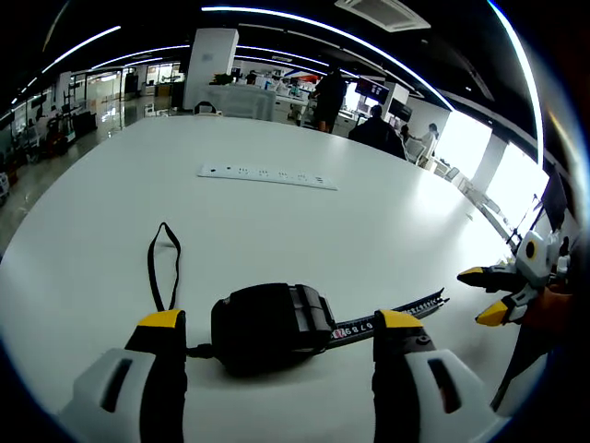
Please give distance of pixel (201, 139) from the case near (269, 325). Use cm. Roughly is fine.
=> I get 54cm.
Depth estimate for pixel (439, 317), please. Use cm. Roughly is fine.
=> It's about 21cm away.
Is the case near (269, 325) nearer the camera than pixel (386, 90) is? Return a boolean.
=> True
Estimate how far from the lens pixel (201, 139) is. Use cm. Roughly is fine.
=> About 48cm from the camera.
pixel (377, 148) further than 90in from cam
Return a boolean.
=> False
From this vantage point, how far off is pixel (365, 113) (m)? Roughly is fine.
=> Maybe 2.89m.
